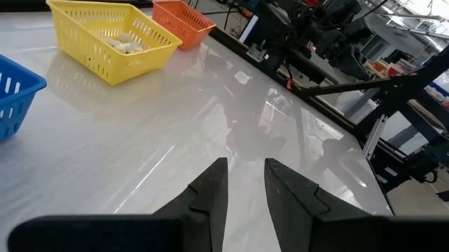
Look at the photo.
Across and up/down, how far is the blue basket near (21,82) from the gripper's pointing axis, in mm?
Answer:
left: 170, up: 29
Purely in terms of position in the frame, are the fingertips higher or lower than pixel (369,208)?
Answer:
higher
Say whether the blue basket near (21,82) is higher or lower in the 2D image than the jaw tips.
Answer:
higher
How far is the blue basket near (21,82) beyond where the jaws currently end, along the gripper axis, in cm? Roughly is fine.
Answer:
8
